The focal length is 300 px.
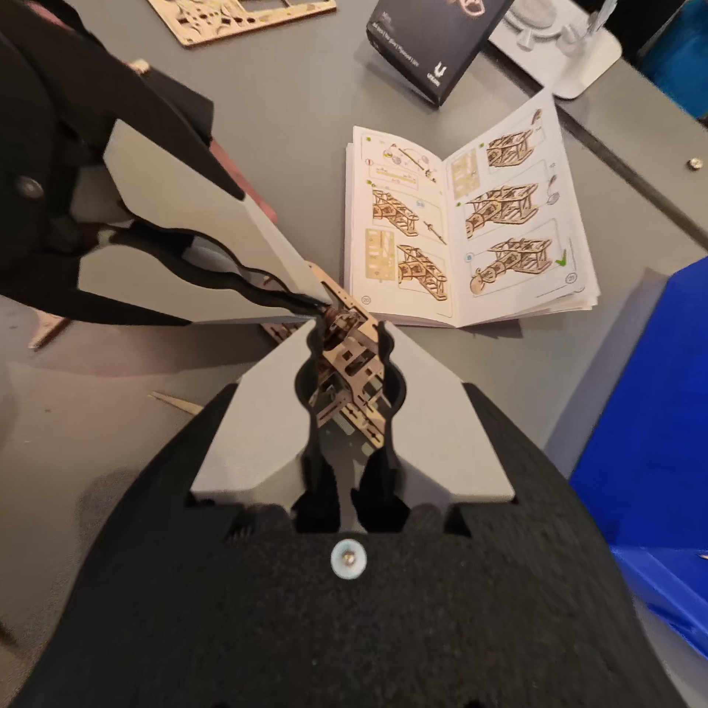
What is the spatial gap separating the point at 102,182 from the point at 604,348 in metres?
0.346

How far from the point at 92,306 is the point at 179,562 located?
114 millimetres

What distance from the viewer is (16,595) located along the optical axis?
14.9 cm

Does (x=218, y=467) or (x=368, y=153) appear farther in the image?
(x=368, y=153)

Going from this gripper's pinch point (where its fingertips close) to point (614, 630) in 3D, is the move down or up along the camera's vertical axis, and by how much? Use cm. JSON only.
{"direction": "down", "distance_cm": 5.7}

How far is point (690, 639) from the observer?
0.555 ft

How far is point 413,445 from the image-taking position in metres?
0.074

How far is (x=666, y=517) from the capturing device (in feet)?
0.474

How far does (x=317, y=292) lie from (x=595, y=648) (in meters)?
0.140

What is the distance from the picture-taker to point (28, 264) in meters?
0.106

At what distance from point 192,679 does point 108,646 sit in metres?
0.013

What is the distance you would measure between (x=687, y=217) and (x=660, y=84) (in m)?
1.605

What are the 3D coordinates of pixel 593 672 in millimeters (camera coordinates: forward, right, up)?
(39, 31, -41)

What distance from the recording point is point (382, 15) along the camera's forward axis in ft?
0.868

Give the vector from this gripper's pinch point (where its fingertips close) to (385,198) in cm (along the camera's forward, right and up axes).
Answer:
(8.0, 2.6, 10.7)

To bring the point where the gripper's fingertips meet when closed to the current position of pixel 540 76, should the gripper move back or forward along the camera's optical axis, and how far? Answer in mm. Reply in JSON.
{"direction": "forward", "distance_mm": 179}

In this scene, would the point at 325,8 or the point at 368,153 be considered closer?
the point at 368,153

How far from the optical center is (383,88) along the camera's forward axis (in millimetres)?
289

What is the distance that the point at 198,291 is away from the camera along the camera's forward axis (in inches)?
5.00

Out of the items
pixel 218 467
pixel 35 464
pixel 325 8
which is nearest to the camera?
pixel 218 467

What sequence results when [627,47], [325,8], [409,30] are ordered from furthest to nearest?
[627,47] → [325,8] → [409,30]

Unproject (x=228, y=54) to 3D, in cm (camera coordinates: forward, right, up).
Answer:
(26.6, -11.2, 26.9)

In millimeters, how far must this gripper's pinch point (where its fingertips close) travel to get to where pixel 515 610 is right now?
123

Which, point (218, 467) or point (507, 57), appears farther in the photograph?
point (507, 57)

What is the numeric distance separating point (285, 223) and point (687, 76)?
1.926m

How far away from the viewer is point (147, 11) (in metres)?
0.262

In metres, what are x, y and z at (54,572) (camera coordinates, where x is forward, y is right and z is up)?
(0.154, -0.156, -0.113)
